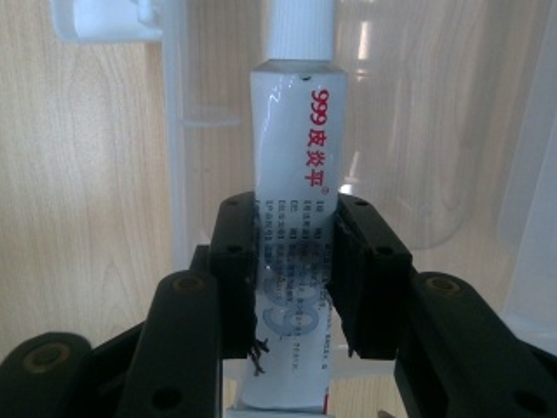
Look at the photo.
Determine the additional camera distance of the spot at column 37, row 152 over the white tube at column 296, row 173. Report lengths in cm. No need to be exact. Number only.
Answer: 11
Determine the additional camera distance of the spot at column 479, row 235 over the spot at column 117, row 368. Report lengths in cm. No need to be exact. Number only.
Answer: 20
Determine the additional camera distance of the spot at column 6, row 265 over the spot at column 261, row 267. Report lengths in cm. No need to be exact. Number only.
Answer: 12
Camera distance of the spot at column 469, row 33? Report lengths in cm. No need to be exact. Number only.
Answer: 22
